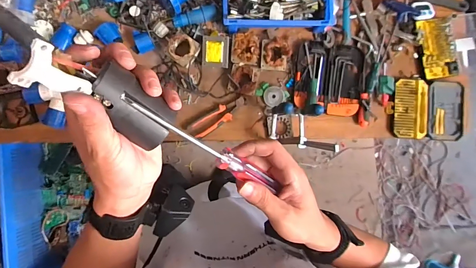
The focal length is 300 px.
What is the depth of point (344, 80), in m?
0.91
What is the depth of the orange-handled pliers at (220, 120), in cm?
88.6
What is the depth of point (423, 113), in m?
0.93
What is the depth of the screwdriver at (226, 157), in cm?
26.8
